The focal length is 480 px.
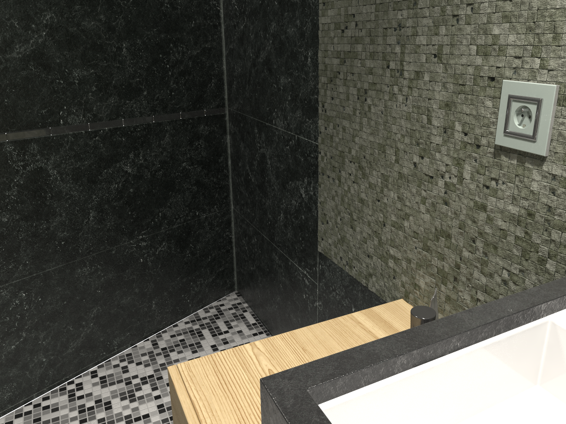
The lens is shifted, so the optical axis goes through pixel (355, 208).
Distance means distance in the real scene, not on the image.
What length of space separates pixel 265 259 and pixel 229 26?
114cm

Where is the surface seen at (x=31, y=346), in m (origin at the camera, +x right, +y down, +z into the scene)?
(-1.28, 0.55, 1.91)

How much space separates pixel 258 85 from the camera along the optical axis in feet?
6.89

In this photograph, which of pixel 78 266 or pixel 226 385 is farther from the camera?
pixel 78 266

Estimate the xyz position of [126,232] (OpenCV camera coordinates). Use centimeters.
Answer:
(-103, 11, 217)

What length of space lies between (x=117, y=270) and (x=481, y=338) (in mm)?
1948

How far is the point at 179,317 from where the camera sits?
254 cm

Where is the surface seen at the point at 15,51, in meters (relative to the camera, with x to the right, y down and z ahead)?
(-1.17, -0.54, 1.66)

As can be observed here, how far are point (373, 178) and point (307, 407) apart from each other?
3.16 feet

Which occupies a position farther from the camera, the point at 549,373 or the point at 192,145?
the point at 192,145

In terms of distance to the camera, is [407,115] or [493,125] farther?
[407,115]

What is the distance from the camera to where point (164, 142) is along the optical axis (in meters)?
2.25

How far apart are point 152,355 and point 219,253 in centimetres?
65

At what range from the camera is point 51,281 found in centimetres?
193

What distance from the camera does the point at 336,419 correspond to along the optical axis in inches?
22.0

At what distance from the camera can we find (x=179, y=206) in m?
2.39

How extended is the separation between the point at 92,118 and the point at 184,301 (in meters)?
1.06

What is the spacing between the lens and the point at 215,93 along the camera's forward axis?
2445 mm

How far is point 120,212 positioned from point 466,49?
1714 mm

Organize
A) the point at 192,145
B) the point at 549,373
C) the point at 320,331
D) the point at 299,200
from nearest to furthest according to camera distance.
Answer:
the point at 549,373, the point at 320,331, the point at 299,200, the point at 192,145

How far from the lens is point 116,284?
7.16 ft

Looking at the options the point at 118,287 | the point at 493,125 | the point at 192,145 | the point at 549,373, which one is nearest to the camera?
the point at 549,373

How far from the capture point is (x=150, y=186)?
2228mm
